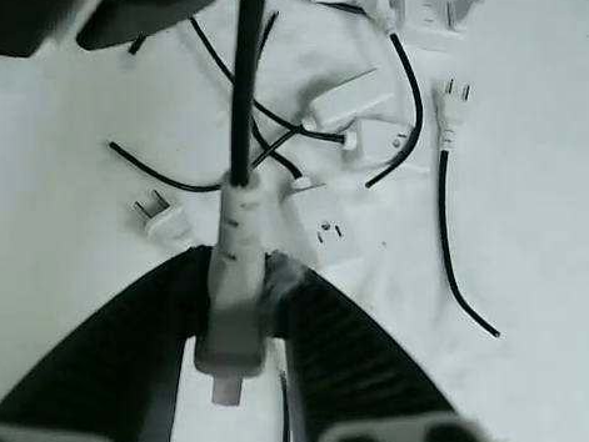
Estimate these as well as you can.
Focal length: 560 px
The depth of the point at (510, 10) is 42.6 centimetres.
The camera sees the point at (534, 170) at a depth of 39.3 centimetres.
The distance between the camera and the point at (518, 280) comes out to 36.5 centimetres.
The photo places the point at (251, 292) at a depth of 12.0 centimetres.
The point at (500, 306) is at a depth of 35.7 centimetres.
